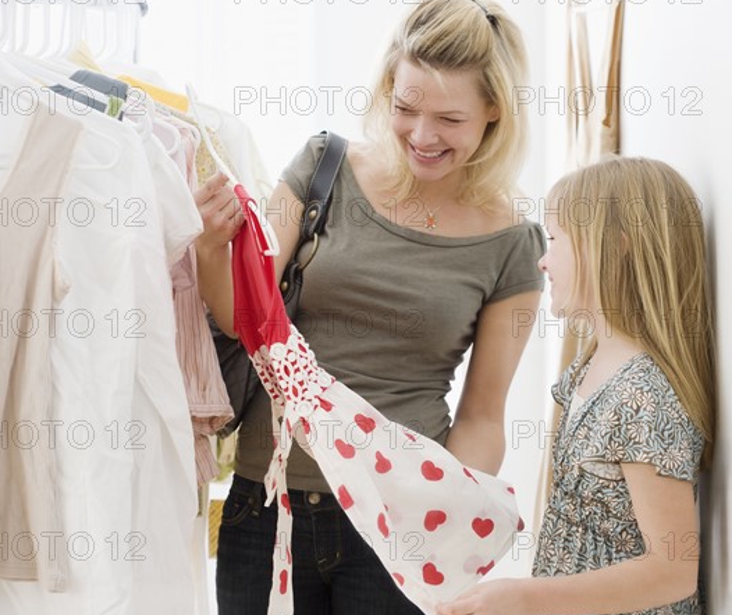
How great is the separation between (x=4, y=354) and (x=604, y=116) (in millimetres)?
1050

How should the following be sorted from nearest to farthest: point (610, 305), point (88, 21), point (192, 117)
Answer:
1. point (610, 305)
2. point (192, 117)
3. point (88, 21)

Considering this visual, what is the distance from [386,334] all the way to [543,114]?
1297mm

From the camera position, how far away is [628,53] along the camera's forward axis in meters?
1.70

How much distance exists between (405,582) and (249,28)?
1.59m

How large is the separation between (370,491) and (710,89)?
23.7 inches

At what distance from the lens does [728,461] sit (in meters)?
1.08

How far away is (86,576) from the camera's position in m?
1.21

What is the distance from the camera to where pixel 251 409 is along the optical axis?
142 cm

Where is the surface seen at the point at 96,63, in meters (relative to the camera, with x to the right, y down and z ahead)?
(-0.42, -0.38, 1.62)

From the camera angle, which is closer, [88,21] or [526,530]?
[88,21]

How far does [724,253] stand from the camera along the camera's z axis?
109 cm

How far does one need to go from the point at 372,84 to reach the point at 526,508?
146 centimetres

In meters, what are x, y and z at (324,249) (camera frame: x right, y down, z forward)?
(-0.05, -0.08, 1.35)

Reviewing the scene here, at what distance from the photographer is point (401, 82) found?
4.43ft

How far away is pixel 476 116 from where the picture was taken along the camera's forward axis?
1.36m

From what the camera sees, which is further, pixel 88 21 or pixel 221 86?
pixel 221 86

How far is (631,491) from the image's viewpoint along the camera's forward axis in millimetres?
1091

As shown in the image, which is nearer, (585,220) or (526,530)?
(585,220)

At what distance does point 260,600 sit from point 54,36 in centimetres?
141

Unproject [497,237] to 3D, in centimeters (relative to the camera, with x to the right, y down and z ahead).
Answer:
(18, -9, 139)

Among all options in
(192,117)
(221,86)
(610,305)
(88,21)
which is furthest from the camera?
(221,86)

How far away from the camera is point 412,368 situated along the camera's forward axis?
4.54 ft
